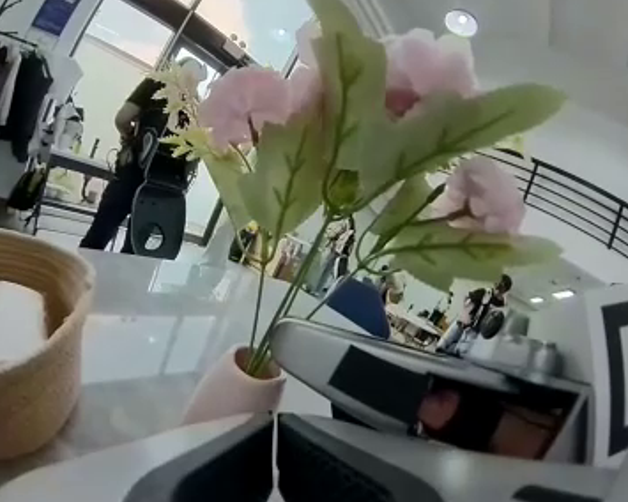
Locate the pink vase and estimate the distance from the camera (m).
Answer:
x=234, y=387, 0.122 m
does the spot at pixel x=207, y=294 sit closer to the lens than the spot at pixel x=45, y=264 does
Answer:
no
